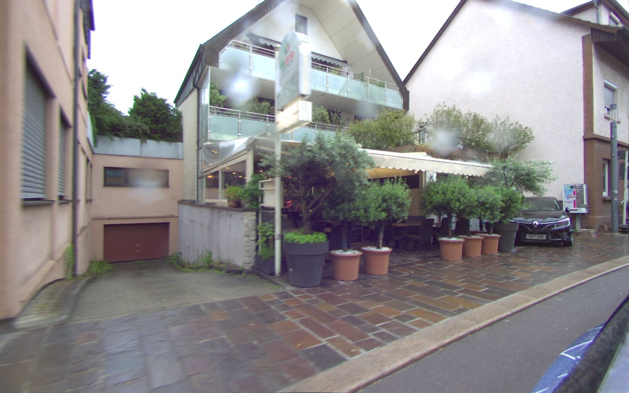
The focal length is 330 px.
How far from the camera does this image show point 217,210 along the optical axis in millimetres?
9179

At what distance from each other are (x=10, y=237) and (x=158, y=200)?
57.1 ft

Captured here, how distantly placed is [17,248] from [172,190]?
17547mm

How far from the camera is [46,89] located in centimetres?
541

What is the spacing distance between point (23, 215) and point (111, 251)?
56.7 ft

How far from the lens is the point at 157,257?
19.7m

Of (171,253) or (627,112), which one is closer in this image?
(627,112)

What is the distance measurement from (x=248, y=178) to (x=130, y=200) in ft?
47.4

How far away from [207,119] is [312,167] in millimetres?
10217

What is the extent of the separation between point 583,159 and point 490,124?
353 cm

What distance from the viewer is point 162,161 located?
19745 mm

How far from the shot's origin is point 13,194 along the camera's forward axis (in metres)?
3.31

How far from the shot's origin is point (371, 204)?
5.46 metres

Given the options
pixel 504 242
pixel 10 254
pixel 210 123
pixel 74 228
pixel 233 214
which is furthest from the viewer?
pixel 210 123

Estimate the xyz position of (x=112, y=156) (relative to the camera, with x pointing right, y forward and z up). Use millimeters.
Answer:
(-11158, 18348, 1997)

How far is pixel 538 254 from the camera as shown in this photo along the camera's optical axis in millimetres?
7621

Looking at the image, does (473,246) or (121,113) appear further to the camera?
(121,113)

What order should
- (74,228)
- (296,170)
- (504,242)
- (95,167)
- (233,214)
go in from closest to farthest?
(296,170), (233,214), (504,242), (74,228), (95,167)

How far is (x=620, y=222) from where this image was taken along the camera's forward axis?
11.6 metres

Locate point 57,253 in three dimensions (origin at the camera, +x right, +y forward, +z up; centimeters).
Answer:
(-453, 582, -106)

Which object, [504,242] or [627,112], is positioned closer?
[504,242]

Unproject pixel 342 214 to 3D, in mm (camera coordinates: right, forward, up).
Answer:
(523, 5313, -340)

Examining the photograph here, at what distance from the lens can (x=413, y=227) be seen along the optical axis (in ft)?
31.6
